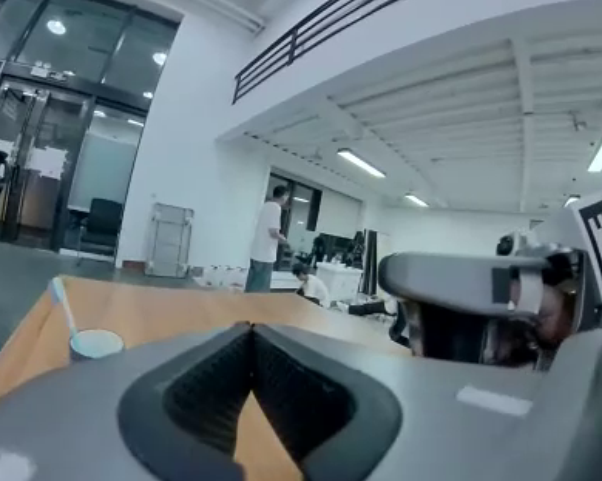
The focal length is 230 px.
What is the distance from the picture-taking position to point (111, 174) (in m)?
2.813

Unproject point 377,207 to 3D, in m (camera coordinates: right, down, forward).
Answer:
(2.242, -0.933, 6.782)

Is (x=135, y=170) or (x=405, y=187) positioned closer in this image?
(x=135, y=170)

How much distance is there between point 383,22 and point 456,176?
3.563 m

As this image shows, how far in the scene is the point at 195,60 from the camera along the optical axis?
3.039 metres

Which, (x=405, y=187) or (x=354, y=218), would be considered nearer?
(x=405, y=187)

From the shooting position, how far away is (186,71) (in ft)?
9.782

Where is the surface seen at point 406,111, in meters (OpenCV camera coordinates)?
(1.293, -1.451, 2.447)

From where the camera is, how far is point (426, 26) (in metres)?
1.103

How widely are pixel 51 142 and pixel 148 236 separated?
7.258ft

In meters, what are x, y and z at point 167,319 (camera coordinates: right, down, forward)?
(-0.350, 0.227, 0.551)

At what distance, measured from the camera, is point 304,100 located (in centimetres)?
215.8

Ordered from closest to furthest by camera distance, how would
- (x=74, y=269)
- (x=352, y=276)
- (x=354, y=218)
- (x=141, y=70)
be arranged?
(x=74, y=269) → (x=141, y=70) → (x=352, y=276) → (x=354, y=218)

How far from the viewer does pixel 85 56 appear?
2002 millimetres

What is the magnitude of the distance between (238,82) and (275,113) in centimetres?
190.4

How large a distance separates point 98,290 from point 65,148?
367.9 cm

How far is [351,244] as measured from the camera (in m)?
6.590

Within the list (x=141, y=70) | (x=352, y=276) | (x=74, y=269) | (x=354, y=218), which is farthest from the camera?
(x=354, y=218)

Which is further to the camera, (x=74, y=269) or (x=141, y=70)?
(x=141, y=70)

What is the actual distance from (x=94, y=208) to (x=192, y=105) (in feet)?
7.672

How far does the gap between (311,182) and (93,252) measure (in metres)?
4.607

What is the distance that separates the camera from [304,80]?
1963 mm

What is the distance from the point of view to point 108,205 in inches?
107.72
